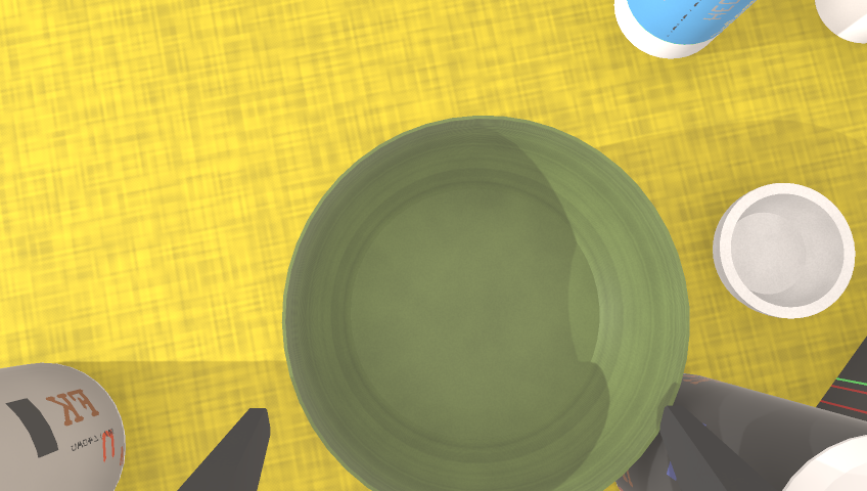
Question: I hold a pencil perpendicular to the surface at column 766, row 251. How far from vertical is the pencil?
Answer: ~0 deg

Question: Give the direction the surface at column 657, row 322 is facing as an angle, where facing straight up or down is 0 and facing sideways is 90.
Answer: ~76 deg

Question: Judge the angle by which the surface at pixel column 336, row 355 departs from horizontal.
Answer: ~60 deg

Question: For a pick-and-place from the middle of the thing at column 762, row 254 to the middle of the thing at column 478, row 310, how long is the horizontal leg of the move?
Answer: ~13.2 centimeters

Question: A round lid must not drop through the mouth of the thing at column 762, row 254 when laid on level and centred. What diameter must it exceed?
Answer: ~4.8 centimeters

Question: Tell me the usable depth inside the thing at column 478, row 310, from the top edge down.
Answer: ~4.7 centimeters

